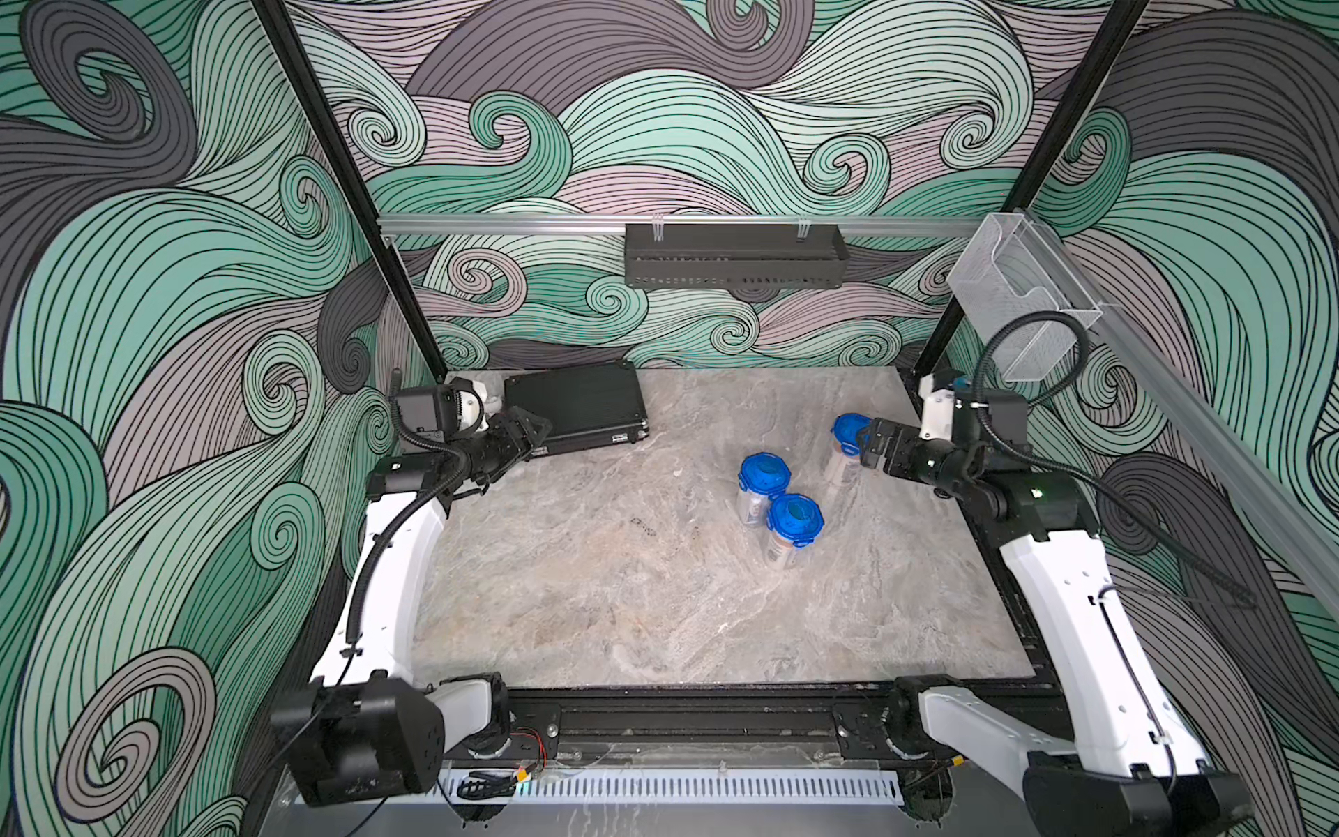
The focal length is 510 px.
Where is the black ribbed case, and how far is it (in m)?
(594, 405), 1.134 m
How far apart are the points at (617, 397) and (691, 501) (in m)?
0.280
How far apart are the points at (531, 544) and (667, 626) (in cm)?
29.4
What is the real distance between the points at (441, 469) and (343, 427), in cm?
48.8
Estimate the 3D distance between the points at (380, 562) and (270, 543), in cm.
42.3
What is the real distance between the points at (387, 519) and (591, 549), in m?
0.498
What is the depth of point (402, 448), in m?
0.579
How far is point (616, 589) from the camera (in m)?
0.892
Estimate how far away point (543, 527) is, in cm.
97.5
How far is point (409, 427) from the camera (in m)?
0.578
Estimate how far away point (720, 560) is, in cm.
92.8
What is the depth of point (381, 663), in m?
0.399
